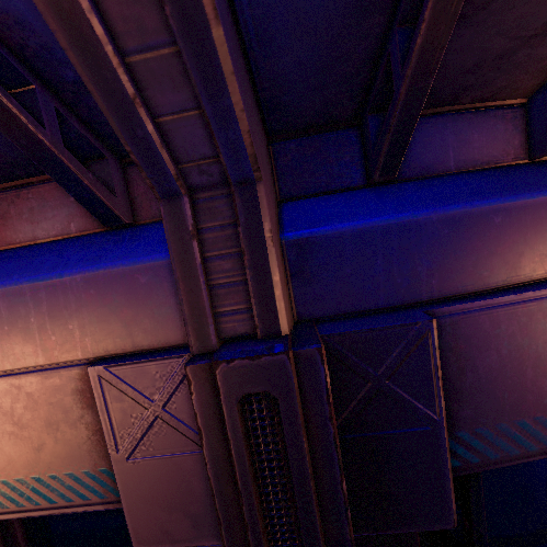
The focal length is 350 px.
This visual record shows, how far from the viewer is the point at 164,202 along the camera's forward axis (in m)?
1.09

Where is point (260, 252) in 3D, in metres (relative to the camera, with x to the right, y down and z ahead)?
(-0.04, -0.06, 1.07)

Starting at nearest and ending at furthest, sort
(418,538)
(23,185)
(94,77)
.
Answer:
(94,77) → (23,185) → (418,538)

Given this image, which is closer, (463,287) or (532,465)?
(463,287)

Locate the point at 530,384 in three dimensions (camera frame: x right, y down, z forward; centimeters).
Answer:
(95, 41, 124)

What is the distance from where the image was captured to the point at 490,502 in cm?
211

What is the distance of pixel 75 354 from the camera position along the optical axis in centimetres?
137

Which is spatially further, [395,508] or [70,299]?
[70,299]

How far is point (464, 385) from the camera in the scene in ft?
4.04

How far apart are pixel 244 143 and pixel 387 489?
1.19 m

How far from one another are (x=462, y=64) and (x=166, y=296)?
4.35 ft

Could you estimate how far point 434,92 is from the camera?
1372 millimetres

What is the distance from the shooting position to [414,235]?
4.32 feet

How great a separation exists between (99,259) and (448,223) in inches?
52.4

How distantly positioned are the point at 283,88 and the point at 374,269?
0.70m

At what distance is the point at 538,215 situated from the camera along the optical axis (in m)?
1.37

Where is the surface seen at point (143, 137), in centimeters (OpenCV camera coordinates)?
(-33, -34, 93)

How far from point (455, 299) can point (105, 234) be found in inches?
55.5

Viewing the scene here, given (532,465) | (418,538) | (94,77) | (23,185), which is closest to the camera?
(94,77)

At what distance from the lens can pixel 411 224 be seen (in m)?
1.32

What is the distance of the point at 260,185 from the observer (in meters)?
1.07

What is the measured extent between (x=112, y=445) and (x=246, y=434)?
56cm

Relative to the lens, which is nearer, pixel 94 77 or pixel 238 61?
pixel 94 77
